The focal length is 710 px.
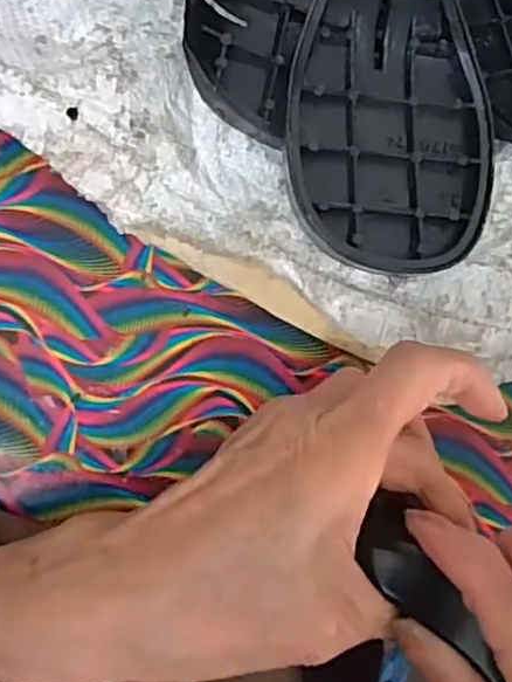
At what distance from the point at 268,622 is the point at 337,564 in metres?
0.03

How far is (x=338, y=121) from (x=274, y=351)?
0.348 feet

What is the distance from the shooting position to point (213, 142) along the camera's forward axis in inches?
12.40

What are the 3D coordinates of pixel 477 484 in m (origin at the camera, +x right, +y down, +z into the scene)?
(0.099, 0.060, 0.325)

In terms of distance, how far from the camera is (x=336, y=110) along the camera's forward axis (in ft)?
0.99

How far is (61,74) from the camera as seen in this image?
11.53 inches

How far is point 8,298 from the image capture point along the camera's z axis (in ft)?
1.02

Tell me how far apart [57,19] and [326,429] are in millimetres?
221

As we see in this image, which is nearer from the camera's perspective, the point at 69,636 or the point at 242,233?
the point at 69,636

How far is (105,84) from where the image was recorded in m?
0.30

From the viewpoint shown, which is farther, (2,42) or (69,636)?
(2,42)

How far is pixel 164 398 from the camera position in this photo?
31.5cm

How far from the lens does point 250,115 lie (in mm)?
309

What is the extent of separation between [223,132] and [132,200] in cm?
5.2

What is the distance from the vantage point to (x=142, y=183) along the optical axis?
0.31 m

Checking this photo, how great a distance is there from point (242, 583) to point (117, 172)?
175mm

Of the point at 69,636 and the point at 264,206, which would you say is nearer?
the point at 69,636

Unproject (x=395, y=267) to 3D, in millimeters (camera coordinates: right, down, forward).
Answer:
(60, -34, 298)

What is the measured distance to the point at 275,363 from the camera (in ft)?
1.04

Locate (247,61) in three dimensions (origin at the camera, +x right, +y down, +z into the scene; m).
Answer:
(-0.004, -0.127, 0.303)
